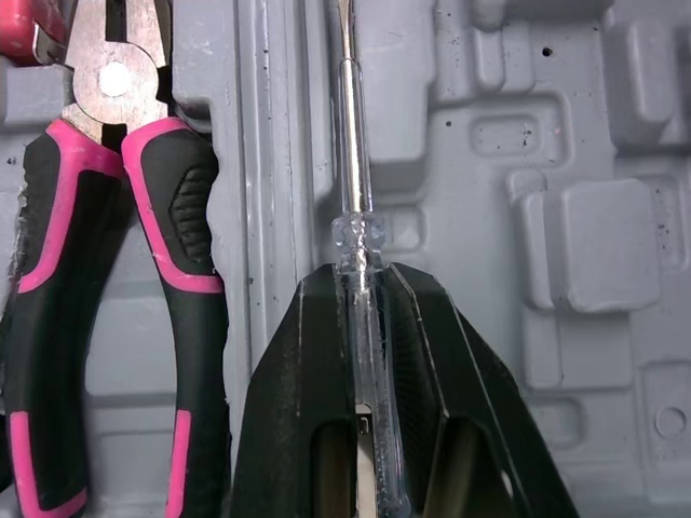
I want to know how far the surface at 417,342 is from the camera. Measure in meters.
0.068
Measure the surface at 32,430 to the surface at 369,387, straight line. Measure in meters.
0.082
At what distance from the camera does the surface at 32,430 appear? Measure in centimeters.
10.0
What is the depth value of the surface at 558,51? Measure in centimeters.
10.8
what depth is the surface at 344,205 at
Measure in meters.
0.104
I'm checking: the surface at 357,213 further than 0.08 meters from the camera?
yep
